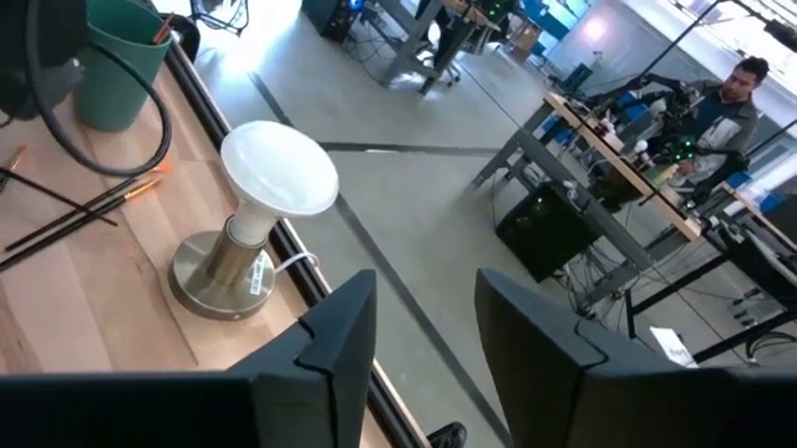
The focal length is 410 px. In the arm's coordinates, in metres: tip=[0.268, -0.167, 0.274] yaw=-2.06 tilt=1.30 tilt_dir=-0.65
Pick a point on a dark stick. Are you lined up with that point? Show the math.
Dark stick: at (23, 242)
Going straight down, the gripper lands: below the image
Gap right in the image ~ -0.203 m
Gap up in the image ~ 0.168 m
Image right, in the arm's axes = (cos(yaw), sin(yaw)) = (cos(-2.06), sin(-2.06)) = (-0.470, -0.883)
Image up, in the arm's axes = (-sin(yaw), cos(yaw)) = (0.883, -0.470)
Move = gap right * image right + gap up * image up = -0.203 * (-0.470, -0.883) + 0.168 * (0.883, -0.470) = (0.244, 0.100) m
New position = tip + move = (0.268, -0.167) + (0.244, 0.100) = (0.512, -0.067) m
Length of the move = sqrt(0.244**2 + 0.100**2) = 0.264 m
Lined up (within 0.02 m)? 0.264 >= 0.02, so no
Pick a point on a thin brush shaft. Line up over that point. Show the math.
Thin brush shaft: at (117, 200)
Going straight down, the gripper lands: below the image
Gap right in the image ~ -0.170 m
Gap up in the image ~ 0.246 m
Image right, in the arm's axes = (cos(yaw), sin(yaw)) = (cos(-2.06), sin(-2.06)) = (-0.470, -0.883)
Image up, in the arm's axes = (-sin(yaw), cos(yaw)) = (0.883, -0.470)
Move = gap right * image right + gap up * image up = -0.170 * (-0.470, -0.883) + 0.246 * (0.883, -0.470) = (0.297, 0.034) m
New position = tip + move = (0.268, -0.167) + (0.297, 0.034) = (0.565, -0.133) m
Length of the move = sqrt(0.297**2 + 0.034**2) = 0.299 m
Lined up before moving (within 0.02 m)? 0.299 >= 0.02, so no
